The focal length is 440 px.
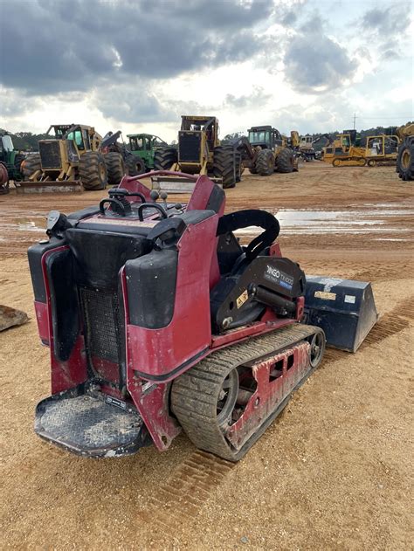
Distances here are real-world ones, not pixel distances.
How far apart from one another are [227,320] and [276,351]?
0.66 m

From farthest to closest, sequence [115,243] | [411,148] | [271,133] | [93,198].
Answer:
[271,133], [411,148], [93,198], [115,243]

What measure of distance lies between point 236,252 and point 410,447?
206 centimetres

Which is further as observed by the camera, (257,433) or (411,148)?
(411,148)

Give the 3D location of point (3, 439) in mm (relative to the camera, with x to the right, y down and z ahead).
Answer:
(-1592, 1281, 3443)

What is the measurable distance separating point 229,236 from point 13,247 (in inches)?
283

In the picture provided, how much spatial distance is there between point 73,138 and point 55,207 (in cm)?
589

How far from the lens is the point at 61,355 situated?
121 inches

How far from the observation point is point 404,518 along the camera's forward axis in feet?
8.63

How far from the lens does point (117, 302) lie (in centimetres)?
296

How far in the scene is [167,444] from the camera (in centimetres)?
283

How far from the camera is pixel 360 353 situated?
4.71 m

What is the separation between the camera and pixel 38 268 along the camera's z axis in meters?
2.92

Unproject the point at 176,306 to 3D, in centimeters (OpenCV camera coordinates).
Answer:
(-17, 17, 250)

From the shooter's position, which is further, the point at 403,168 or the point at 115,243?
the point at 403,168

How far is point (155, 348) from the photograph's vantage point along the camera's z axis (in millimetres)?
2422

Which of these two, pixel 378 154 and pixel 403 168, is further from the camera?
pixel 378 154

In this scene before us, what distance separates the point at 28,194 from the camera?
706 inches

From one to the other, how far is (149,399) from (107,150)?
2108cm

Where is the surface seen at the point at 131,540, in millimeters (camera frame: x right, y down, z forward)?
(-430, 1511, 2512)

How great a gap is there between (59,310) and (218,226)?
134cm

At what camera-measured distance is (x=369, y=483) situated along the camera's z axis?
2.91m

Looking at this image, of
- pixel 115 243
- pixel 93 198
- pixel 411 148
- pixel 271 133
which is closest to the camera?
pixel 115 243
